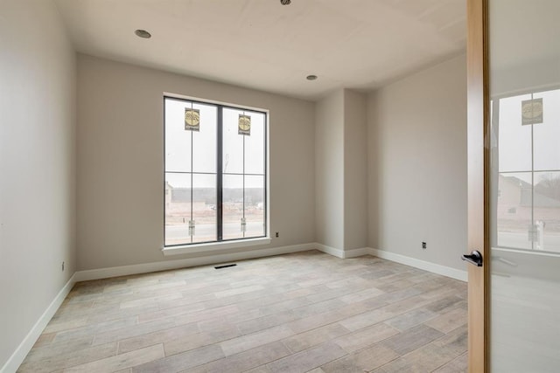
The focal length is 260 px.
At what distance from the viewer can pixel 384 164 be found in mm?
4473

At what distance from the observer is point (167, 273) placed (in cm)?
370

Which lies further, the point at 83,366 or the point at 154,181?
the point at 154,181

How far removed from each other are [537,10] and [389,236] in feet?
12.4

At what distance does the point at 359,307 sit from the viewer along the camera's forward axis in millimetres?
2637

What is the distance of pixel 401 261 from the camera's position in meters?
4.15

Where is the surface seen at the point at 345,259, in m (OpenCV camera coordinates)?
(1.13, 1.25, 4.45)

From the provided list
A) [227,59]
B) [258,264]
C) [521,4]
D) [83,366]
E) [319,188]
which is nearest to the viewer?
[521,4]

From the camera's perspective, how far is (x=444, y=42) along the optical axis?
310cm

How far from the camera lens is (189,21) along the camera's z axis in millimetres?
2736

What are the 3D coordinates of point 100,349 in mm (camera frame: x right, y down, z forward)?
(-1368, 1245, 1962)

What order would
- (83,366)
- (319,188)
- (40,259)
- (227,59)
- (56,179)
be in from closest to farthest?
(83,366)
(40,259)
(56,179)
(227,59)
(319,188)

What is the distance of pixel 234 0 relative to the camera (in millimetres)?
2430

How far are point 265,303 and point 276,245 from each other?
6.77ft

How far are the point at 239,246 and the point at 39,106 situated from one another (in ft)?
10.3

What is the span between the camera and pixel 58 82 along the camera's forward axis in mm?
2646

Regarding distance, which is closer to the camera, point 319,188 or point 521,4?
point 521,4

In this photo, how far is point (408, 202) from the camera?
4090mm

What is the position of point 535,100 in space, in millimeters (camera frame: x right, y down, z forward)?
(1041, -350, 1052)

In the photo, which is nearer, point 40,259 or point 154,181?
point 40,259

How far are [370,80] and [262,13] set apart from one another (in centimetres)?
232

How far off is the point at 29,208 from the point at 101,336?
1.18m

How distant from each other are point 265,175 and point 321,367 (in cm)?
347
